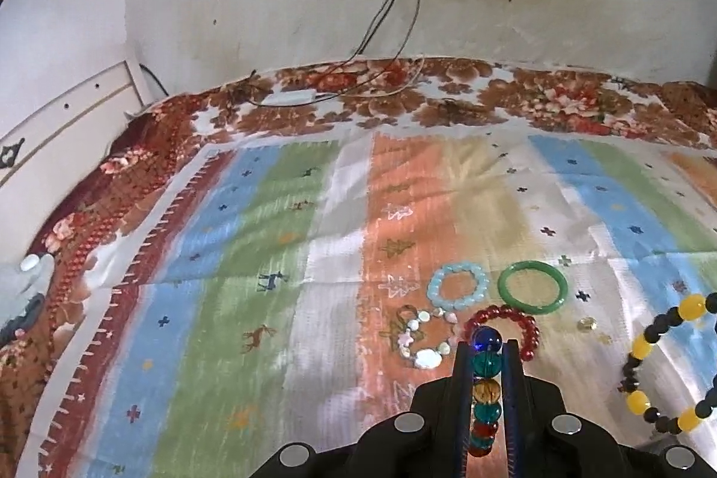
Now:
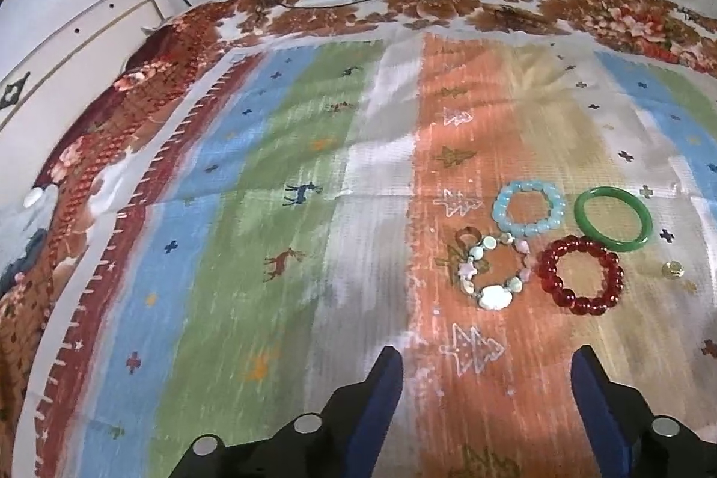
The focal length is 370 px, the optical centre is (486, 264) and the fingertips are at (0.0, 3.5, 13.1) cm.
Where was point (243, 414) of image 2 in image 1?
[227, 455]
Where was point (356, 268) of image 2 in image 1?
[317, 341]
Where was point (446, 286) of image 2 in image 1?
[388, 353]
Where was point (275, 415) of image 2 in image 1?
[254, 456]
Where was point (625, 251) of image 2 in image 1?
[542, 313]
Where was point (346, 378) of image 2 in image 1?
[309, 424]
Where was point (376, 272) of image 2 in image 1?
[333, 344]
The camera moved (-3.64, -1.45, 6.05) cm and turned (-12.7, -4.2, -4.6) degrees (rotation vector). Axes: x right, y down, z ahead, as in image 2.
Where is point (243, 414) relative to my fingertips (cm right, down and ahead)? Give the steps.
In image 1: (227, 455)
Lens distortion: too large to triangulate
Depth ≈ 17.7 cm
Right of the camera ≈ -14.9 cm
Down from the camera ≈ 9.2 cm
From the fingertips = (right, down, depth) − fingertips = (-14.9, 9.2, 17.7) − (0.0, 3.5, 13.1) = (-14.9, 5.7, 4.6) cm
Is that point where the fingertips would close? no
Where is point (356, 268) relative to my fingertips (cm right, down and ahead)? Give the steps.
In image 1: (317, 341)
Lens distortion: too large to triangulate
Depth ≈ 25.8 cm
Right of the camera ≈ -9.5 cm
Down from the camera ≈ 0.3 cm
From the fingertips = (right, down, depth) − fingertips = (-9.5, 0.3, 25.8) − (0.0, 3.5, 13.1) = (-9.5, -3.2, 12.7) cm
Is that point where the fingertips would close? no
